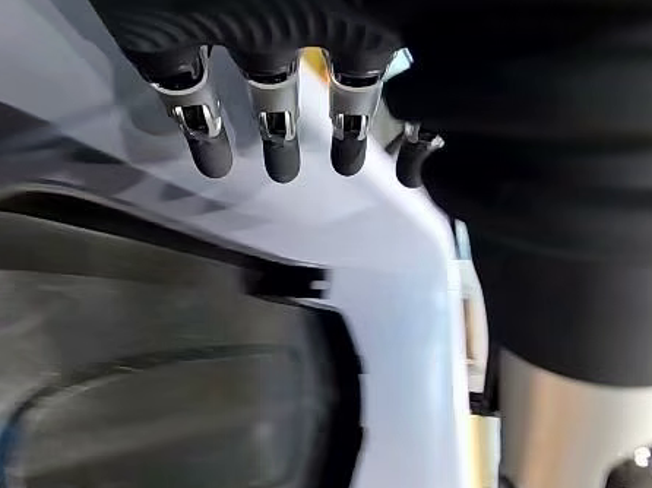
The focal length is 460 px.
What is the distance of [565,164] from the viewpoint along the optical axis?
0.194 feet

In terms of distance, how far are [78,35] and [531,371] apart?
0.567ft

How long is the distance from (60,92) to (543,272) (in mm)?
182

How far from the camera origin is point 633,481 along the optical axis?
3.18 inches

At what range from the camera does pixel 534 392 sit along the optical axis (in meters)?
0.08

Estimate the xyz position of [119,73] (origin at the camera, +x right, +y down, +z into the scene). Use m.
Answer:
(-0.079, -0.065, 0.177)

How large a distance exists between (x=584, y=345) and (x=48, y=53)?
0.601 feet

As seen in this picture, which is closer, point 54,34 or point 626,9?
point 626,9

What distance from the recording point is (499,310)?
0.259 ft

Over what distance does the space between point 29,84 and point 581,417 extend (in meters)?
0.20

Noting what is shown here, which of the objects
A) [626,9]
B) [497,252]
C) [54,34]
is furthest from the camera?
[54,34]

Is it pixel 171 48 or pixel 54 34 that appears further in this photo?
pixel 54 34

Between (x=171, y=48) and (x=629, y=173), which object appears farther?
(x=171, y=48)

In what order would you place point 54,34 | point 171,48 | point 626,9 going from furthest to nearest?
point 54,34 > point 171,48 > point 626,9

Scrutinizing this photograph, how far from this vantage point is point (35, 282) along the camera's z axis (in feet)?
0.43

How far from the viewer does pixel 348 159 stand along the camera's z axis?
0.18 meters

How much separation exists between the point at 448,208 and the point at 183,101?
0.281ft

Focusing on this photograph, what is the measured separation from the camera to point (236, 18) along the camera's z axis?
0.260ft

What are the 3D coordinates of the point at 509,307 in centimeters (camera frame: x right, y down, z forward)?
(3.0, 1.1, 7.6)

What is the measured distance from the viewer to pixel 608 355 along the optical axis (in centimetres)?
6.9

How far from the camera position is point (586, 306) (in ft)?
0.22

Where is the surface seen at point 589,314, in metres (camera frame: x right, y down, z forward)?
(0.038, 0.010, 0.067)

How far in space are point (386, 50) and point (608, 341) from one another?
0.216 ft
